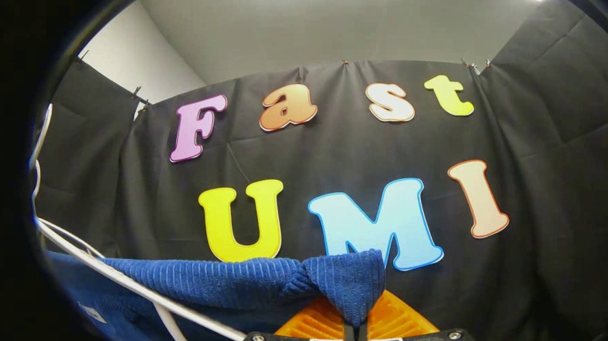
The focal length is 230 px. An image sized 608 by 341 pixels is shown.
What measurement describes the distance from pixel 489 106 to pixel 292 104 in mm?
872

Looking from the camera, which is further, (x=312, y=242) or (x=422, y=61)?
(x=422, y=61)

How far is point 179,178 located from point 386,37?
2.346 metres

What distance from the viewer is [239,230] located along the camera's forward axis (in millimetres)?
655

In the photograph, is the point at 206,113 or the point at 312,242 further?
the point at 206,113

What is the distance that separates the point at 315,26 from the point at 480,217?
7.327 feet

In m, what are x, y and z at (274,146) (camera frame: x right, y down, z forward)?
(-0.103, -0.094, 0.756)

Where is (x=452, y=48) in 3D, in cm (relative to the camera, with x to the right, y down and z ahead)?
(161.7, -172.0, 175.3)

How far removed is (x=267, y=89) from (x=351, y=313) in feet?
3.090

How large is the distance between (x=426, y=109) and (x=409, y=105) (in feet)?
0.234

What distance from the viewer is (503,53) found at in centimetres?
53.3

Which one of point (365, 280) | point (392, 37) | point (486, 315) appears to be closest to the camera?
point (365, 280)

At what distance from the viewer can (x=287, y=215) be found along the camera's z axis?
0.648 metres

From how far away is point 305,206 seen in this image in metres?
0.644

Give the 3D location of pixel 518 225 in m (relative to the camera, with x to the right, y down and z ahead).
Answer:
(0.733, 0.220, 0.463)

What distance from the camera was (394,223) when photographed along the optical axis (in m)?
0.563

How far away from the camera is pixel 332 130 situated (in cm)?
73.6

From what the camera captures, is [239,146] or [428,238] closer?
[428,238]

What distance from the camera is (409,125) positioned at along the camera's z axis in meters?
0.701

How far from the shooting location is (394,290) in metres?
0.481

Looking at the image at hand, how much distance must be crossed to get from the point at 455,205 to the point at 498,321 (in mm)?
560

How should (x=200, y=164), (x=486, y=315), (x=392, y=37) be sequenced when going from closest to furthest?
(x=486, y=315)
(x=200, y=164)
(x=392, y=37)

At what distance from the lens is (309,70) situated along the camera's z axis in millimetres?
890
